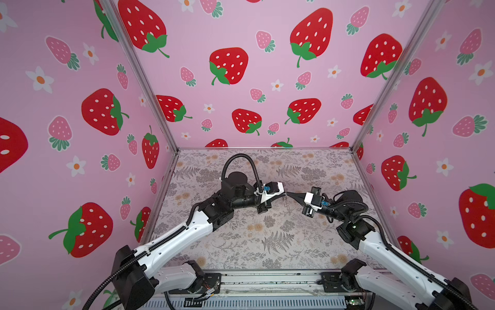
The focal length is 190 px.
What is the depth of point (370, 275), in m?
0.609
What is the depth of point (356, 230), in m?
0.566
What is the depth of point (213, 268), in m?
0.797
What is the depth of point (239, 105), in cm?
103.9
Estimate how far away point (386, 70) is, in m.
0.900
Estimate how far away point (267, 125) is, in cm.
115.1
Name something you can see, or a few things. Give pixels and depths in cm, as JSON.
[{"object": "aluminium base rail", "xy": [288, 289], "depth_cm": 74.6}]
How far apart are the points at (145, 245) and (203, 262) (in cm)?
44.6
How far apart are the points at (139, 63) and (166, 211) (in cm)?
70.7
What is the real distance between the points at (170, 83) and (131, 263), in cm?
83.9
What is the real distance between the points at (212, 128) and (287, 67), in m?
0.550
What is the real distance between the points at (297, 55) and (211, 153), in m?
0.726
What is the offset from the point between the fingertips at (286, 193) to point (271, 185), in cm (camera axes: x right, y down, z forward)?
-6.2, -3.8, -11.5
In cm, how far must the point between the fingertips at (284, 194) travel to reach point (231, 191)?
22.3
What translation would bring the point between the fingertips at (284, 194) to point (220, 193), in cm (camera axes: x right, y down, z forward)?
-20.4, -1.8, -10.2
